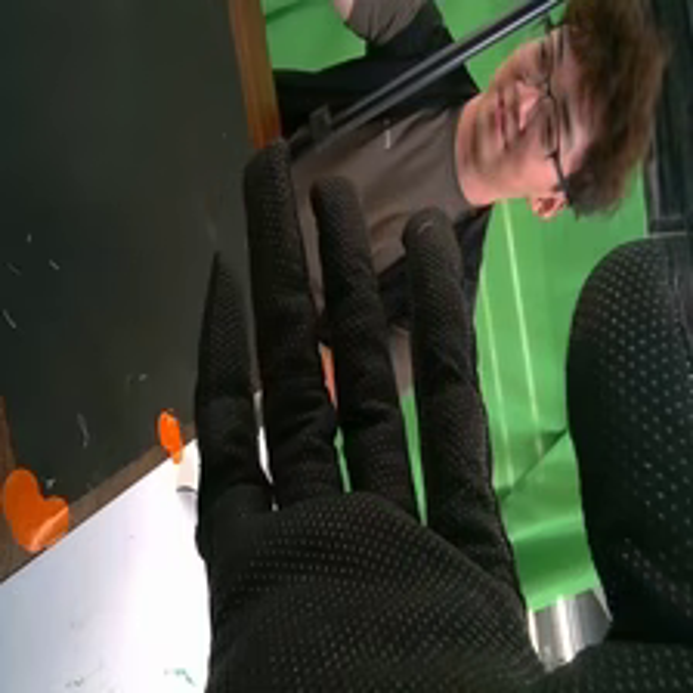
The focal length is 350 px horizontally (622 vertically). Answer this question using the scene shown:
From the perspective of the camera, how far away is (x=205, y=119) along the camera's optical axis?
32.1cm

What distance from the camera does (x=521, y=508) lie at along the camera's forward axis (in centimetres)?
144.6

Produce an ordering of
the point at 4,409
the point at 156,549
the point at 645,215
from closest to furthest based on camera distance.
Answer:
the point at 4,409
the point at 156,549
the point at 645,215

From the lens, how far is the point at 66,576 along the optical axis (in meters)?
0.15

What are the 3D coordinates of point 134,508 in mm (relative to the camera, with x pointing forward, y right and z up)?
(188, -117, -50)

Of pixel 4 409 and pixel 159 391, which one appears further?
pixel 159 391

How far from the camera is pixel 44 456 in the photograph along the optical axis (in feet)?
0.49

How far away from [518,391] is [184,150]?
1.39 m

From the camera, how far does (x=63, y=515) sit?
152 millimetres

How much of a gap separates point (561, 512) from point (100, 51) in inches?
65.31

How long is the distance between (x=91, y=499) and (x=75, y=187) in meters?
0.09

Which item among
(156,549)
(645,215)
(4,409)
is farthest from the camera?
(645,215)

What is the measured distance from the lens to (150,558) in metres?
0.19

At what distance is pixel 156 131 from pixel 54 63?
0.239 ft

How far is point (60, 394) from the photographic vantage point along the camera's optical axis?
0.16 meters

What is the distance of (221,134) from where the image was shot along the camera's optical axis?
0.34 m

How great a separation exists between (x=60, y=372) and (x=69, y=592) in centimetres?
5.5

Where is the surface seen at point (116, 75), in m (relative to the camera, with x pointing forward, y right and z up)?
(0.219, -0.148, 0.096)

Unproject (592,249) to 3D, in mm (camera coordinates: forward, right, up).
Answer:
(1275, 892, 197)

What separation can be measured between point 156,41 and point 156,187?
7.3 centimetres

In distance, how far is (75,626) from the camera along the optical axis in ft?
0.50

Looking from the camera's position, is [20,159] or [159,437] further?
[159,437]

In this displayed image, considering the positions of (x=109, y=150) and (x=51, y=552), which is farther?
(x=109, y=150)
